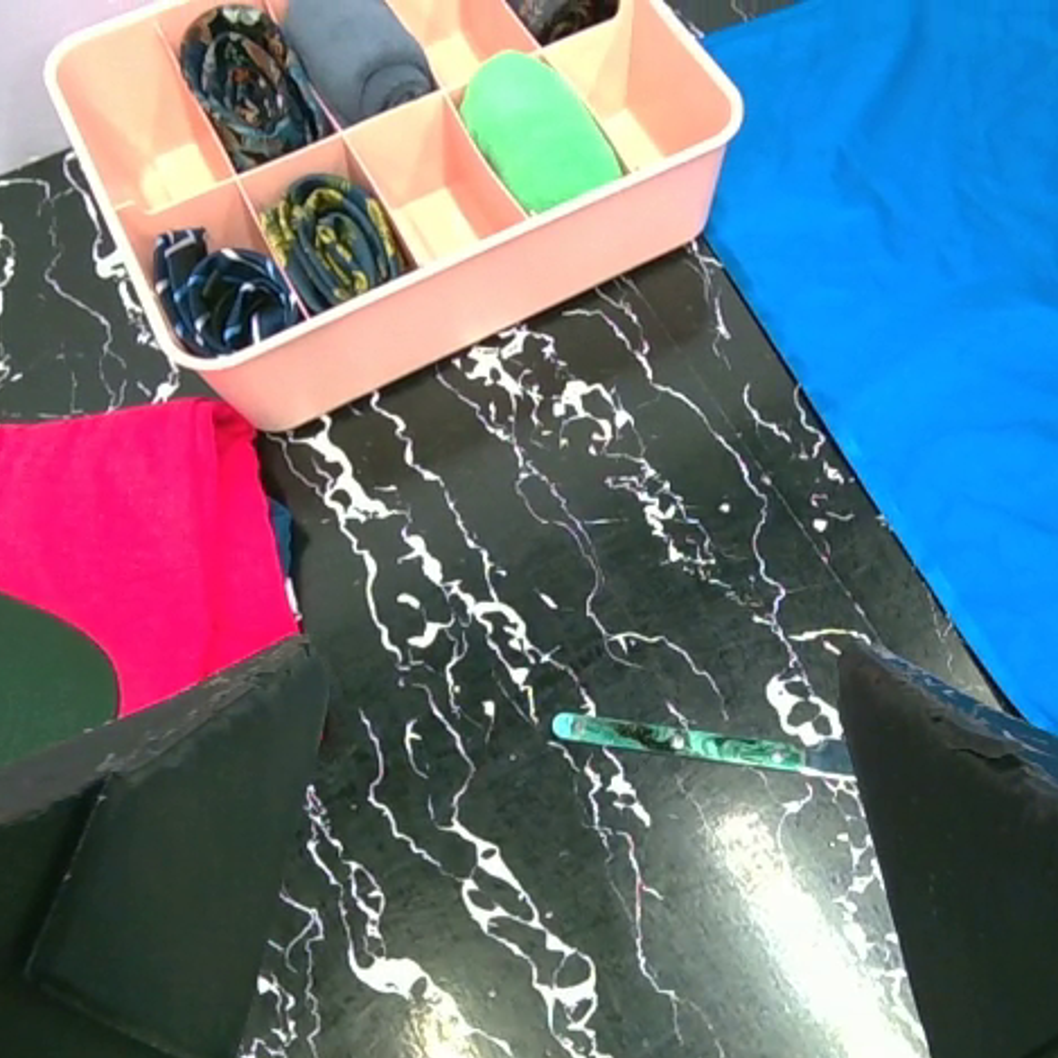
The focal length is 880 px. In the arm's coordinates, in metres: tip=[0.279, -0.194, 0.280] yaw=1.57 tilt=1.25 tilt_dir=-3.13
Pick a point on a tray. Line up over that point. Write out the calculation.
Tray: pixel (492, 265)
Spot straight below the gripper: (598, 817)
Offset right in the image ≈ -0.054 m
Offset up in the image ≈ 0.250 m
Image right, in the arm's axes = (cos(yaw), sin(yaw)) = (cos(1.57), sin(1.57)) = (0.001, 1.000)
Image up, in the arm's axes = (-sin(yaw), cos(yaw)) = (-1.000, 0.001)
Move = offset right · image right + offset up · image up = -0.054 · (0.001, 1.000) + 0.250 · (-1.000, 0.001) = (-0.250, -0.054) m
Target = tip + move = (0.279, -0.194) + (-0.250, -0.054) = (0.029, -0.248) m
Length of the move = √((-0.250)² + (-0.054)²) = 0.256 m
Lined up to begin with (within 0.02 m)? 0.256 ≥ 0.02, so no
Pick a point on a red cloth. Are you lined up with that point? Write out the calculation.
Red cloth: pixel (122, 519)
Spot straight below the gripper: (598, 817)
Offset right in the image ≈ -0.228 m
Offset up in the image ≈ 0.128 m
Image right, in the arm's axes = (cos(yaw), sin(yaw)) = (cos(1.57), sin(1.57)) = (0.001, 1.000)
Image up, in the arm's axes = (-sin(yaw), cos(yaw)) = (-1.000, 0.001)
Move = offset right · image right + offset up · image up = -0.228 · (0.001, 1.000) + 0.128 · (-1.000, 0.001) = (-0.128, -0.228) m
Target = tip + move = (0.279, -0.194) + (-0.128, -0.228) = (0.151, -0.422) m
Length of the move = √((-0.128)² + (-0.228)²) = 0.261 m
Lined up (within 0.02 m)? 0.261 ≥ 0.02, so no
